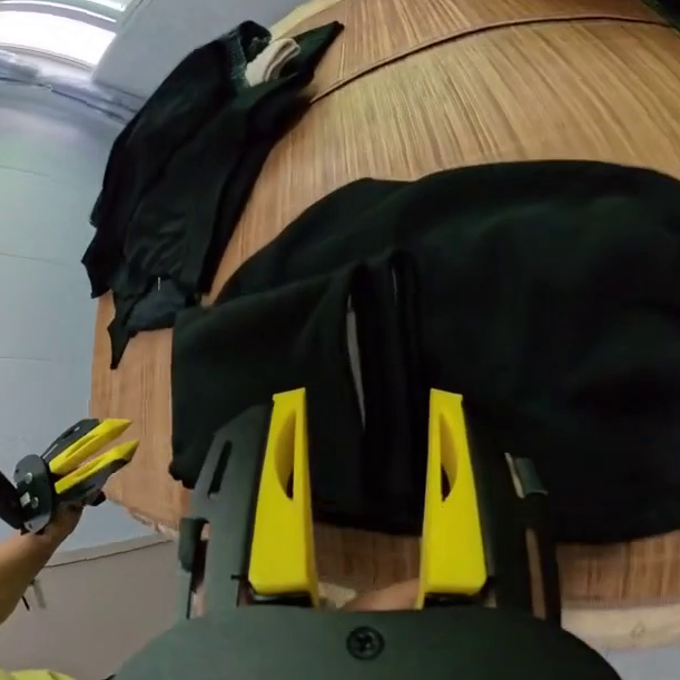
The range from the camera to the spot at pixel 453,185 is 0.220 metres.
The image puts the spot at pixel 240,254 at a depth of 0.448 metres.
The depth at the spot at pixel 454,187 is 0.219 metres.
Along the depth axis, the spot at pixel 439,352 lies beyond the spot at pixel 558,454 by 0.060 metres.
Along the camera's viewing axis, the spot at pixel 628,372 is 0.120 metres out.
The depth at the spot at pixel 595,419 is 0.133 metres.
